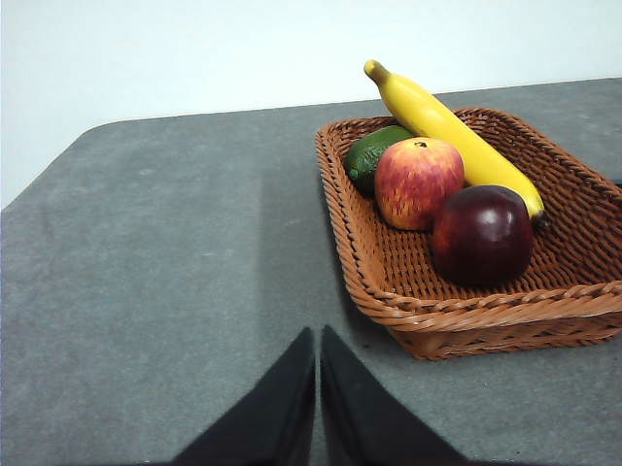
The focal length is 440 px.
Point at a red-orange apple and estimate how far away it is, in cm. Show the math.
Location: (420, 170)
Opposite edges: (419, 137), (419, 229)
Apparent size = 229 - 137 = 92 px
Real size ≈ 7.2 cm
Depth = focal length × real size / apparent size = 440 × 7.2 / 92 = 34.4 cm
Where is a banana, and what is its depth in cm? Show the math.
Location: (420, 112)
Opposite edges: (364, 64), (543, 220)
Apparent size = √((543 - 364)² + (220 - 64)²) = 237 px
Real size ≈ 19.7 cm
Depth = focal length × real size / apparent size = 440 × 19.7 / 237 = 36.6 cm
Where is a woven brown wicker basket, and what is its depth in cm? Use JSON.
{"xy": [565, 303], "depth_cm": 21.1}
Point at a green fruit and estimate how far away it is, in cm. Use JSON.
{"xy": [363, 155], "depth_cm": 38.8}
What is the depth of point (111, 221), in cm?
42.1
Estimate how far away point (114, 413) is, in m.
0.243
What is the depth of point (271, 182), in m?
0.477
